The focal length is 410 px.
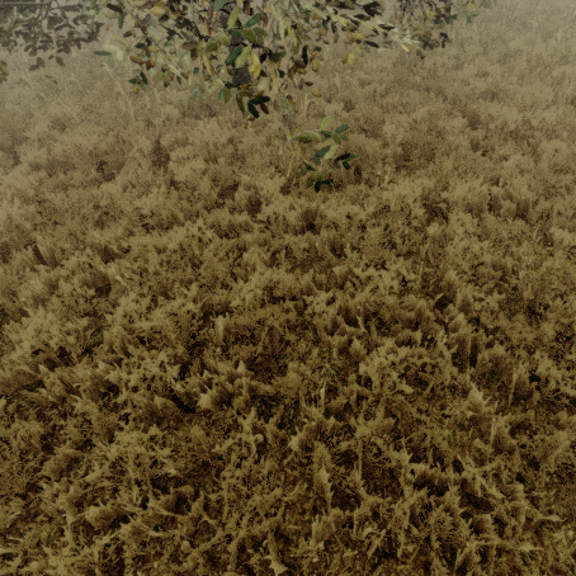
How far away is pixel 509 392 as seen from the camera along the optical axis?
3819 mm

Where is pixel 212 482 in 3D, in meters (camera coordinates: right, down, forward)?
(-0.61, 1.60, 3.67)

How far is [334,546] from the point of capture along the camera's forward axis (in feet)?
10.7

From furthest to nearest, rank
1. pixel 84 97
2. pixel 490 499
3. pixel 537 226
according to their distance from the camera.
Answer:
1. pixel 84 97
2. pixel 537 226
3. pixel 490 499

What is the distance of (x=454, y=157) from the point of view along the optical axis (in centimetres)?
593

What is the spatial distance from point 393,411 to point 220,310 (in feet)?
7.29

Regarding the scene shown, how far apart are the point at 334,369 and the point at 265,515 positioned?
1381 millimetres

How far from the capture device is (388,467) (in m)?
3.55

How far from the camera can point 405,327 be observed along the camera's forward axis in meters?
4.23

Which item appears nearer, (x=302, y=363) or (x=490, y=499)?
(x=490, y=499)

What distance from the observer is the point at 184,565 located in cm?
317

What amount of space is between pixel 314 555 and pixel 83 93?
10047mm

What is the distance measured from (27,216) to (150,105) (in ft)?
10.6

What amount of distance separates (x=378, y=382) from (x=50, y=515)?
2.91m

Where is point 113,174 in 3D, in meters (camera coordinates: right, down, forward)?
(-3.03, -2.02, 7.20)

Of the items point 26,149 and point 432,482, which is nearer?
point 432,482

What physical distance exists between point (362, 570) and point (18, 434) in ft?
9.69

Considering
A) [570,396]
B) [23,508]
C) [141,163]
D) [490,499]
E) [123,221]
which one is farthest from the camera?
[141,163]

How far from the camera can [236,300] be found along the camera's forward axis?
4337mm

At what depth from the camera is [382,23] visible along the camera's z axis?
444 cm

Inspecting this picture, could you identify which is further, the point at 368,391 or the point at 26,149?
the point at 26,149

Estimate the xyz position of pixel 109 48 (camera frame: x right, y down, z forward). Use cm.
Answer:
(-192, -260, 430)

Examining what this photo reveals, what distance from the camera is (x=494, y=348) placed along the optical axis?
12.6 feet
